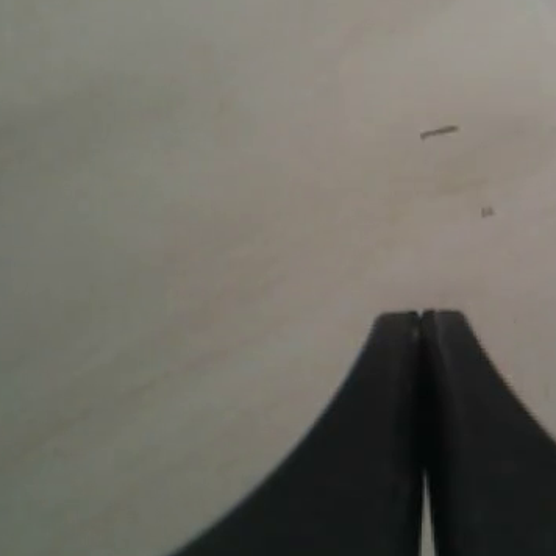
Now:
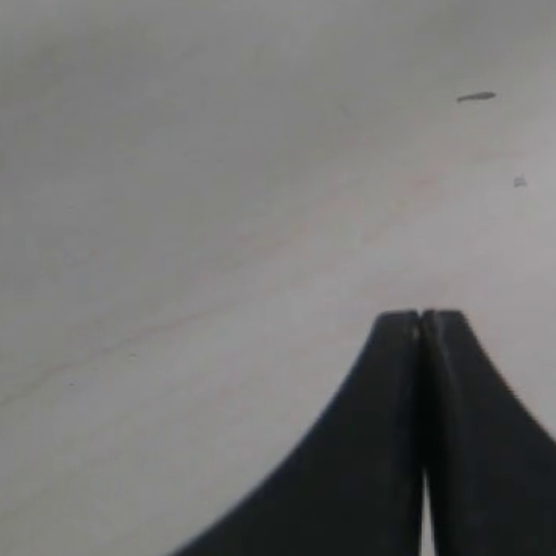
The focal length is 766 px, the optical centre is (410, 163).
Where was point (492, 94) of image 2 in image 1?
[455, 127]
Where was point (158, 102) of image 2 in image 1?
[133, 168]
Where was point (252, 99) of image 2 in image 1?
[222, 156]
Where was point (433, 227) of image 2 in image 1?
[405, 263]
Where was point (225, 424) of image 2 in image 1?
[215, 473]
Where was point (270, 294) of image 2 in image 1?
[251, 343]
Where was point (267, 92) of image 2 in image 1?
[237, 148]
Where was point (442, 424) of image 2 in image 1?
on the gripper
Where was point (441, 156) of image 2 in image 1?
[408, 194]
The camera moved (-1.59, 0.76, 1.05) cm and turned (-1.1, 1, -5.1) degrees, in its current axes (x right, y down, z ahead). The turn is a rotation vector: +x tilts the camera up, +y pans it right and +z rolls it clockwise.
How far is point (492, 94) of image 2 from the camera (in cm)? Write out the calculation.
Match in image 1: (455, 127)
Lens distortion: small
Without the rotation = (455, 127) rotated by (1.1, -1, 5.1) degrees = (445, 116)
Parallax in x = 445 − 492 = -47 px
Pixels from centre = 445 − 410 = 35 px
Depth = (focal length × move right − pixels from centre × move ahead) ÷ parallax = (766 × (-1.59) − 35 × 1.05) ÷ (-47) = (-1217.94 − 36.75) ÷ (-47) = -1254.69 ÷ (-47) = 26.7 cm
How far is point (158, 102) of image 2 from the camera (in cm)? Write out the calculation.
Match in image 1: (133, 168)
Lens distortion: small
Without the rotation = (133, 168) rotated by (1.1, -1, 5.1) degrees = (119, 128)
Parallax in x = 119 − 158 = -39 px
Pixels from centre = 119 − 410 = -291 px
Depth = (focal length × move right − pixels from centre × move ahead) ÷ parallax = (766 × (-1.59) − (-291) × 1.05) ÷ (-39) = (-1217.94 − (-305.55)) ÷ (-39) = -912.39 ÷ (-39) = 23.4 cm
